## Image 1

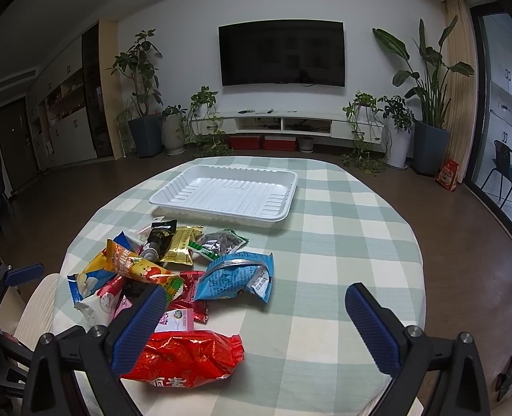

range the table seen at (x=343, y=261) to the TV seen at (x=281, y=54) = 227 cm
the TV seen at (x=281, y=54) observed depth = 182 cm
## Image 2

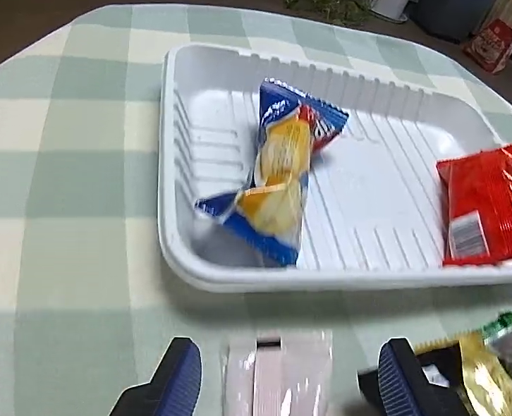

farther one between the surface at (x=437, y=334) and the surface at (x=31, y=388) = The surface at (x=437, y=334)
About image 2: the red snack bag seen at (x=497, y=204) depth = 26 cm
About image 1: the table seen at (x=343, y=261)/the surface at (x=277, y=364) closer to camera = The surface at (x=277, y=364)
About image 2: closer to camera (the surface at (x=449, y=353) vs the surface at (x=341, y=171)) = The surface at (x=449, y=353)
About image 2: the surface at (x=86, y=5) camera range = 147 cm
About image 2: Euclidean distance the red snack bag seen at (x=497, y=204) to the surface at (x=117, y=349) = 24 cm
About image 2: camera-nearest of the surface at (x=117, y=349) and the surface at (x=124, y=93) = The surface at (x=117, y=349)
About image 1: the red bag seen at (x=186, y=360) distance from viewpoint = 13 cm
